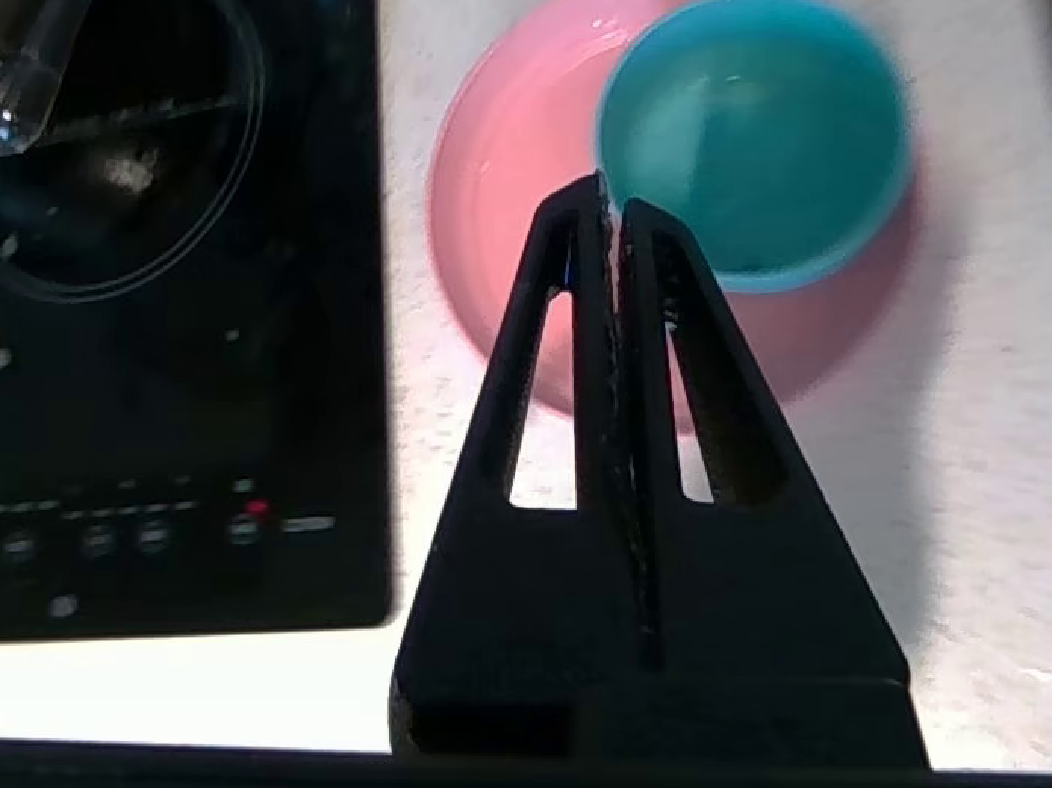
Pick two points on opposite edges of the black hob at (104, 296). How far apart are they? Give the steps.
Physical span ≈ 32.0 cm
Opposite edges: (97, 1), (113, 636)
Span in the image = √((113 − 97)² + (636 − 1)²) = 635 px
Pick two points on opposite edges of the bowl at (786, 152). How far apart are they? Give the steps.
Physical span ≈ 11.6 cm
Opposite edges: (637, 40), (881, 224)
Span in the image = √((881 − 637)² + (224 − 40)²) = 306 px
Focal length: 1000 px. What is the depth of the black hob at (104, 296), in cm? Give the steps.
Depth = focal length × physical span / span in the image = 1000 × 32.0 / 635 = 50.4 cm
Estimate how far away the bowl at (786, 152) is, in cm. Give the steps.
Depth = focal length × physical span / span in the image = 1000 × 11.6 / 306 = 37.9 cm
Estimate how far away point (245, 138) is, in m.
0.48
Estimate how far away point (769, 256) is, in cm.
37.8
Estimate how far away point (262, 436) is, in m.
0.44
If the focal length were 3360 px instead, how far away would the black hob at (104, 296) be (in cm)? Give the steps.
Depth = focal length × physical span / span in the image = 3360 × 32.0 / 635 = 169.3 cm
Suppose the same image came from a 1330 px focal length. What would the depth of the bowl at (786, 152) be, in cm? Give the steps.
Depth = focal length × physical span / span in the image = 1330 × 11.6 / 306 = 50.4 cm
